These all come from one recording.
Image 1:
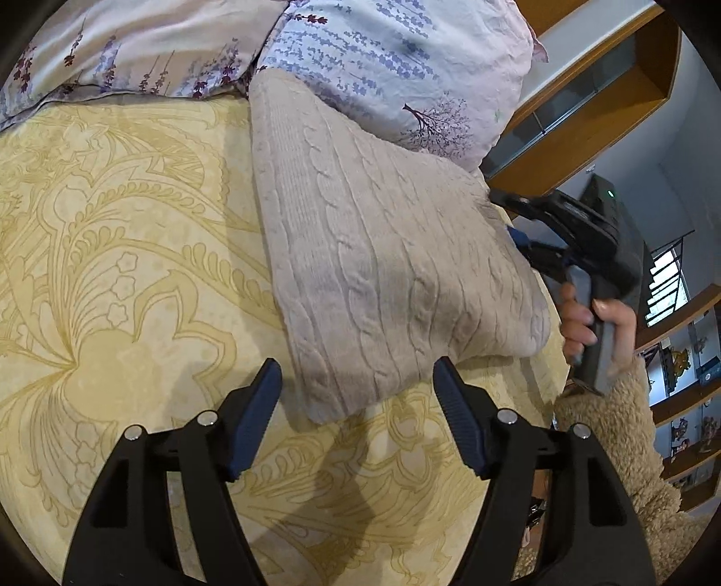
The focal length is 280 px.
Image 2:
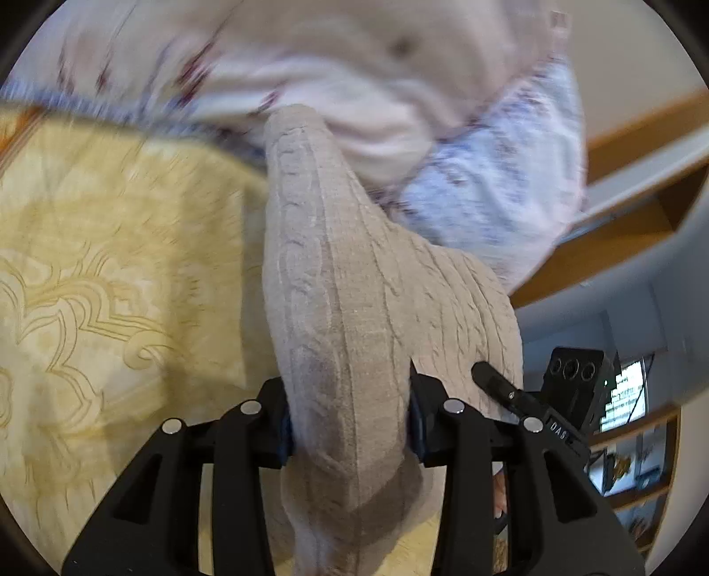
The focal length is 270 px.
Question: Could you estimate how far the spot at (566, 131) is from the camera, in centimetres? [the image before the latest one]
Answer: 106.0 cm.

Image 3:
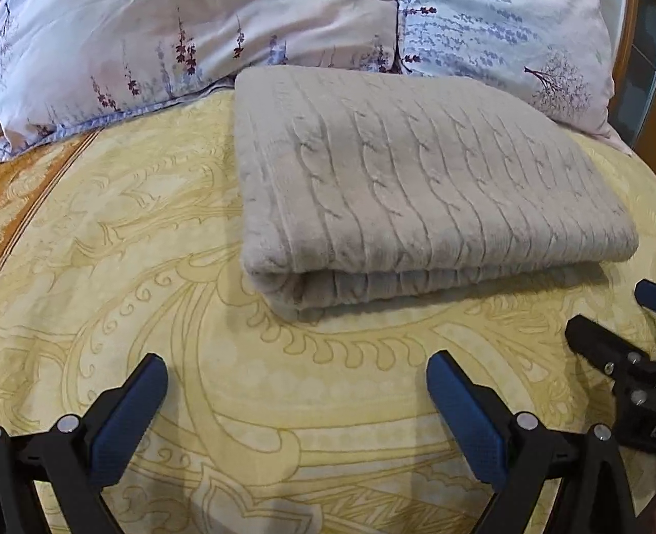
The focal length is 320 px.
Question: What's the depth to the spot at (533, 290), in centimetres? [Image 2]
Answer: 149.5 cm.

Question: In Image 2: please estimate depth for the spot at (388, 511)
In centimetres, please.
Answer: 7.2 cm.

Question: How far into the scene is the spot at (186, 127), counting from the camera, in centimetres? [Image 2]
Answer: 13.6 cm.

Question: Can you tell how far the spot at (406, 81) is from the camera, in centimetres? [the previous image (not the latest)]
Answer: 16.0 cm.

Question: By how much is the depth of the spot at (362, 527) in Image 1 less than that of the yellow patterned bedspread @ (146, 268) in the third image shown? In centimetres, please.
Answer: 3.7 cm.

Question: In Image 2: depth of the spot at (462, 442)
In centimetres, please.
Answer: 6.1 cm.

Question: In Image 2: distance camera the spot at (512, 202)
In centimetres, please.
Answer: 28.6 cm.

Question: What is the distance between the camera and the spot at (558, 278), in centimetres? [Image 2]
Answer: 138.3 cm.

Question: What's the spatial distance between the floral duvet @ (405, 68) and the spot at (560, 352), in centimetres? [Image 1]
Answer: 50.1 cm.

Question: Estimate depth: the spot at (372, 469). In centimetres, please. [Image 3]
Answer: 9.1 cm.

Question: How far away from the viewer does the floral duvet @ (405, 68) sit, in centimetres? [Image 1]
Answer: 20.9 cm.

